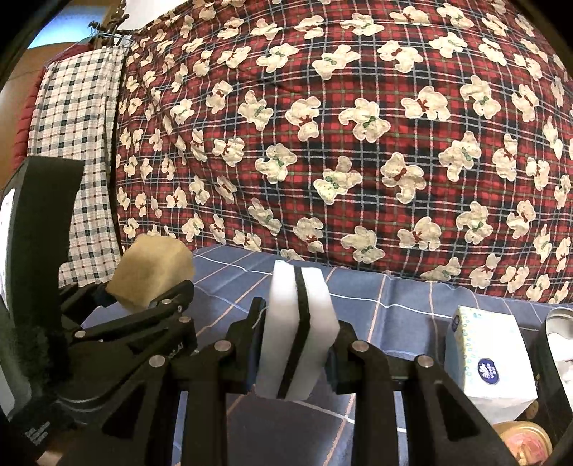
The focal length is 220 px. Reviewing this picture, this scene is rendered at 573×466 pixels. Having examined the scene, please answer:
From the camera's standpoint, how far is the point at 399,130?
0.845 feet

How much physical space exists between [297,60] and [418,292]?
1.433 ft

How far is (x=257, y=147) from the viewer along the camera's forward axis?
14.20 inches

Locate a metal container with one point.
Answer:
(559, 344)

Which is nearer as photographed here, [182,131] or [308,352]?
[308,352]

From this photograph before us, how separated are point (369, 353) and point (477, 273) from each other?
1.239 ft

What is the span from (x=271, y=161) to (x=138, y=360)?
355 millimetres

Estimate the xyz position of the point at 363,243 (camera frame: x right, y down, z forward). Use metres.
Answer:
(0.124, -0.006, 0.355)

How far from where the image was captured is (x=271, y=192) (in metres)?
0.383

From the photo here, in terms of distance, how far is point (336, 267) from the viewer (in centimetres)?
39.4

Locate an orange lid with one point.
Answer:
(523,441)

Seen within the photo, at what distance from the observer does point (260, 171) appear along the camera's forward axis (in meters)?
0.373

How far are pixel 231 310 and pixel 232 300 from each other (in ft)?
0.074

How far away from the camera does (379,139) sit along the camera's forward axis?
27.5 cm

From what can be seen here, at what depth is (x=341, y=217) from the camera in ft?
1.151

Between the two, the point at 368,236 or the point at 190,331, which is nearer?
the point at 190,331

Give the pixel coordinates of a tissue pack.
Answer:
(491, 358)

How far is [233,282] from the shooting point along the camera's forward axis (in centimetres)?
34.5

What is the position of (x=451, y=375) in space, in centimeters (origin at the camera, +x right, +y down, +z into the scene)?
(14.7, 11.7, 13.2)

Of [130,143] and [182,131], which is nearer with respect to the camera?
[182,131]
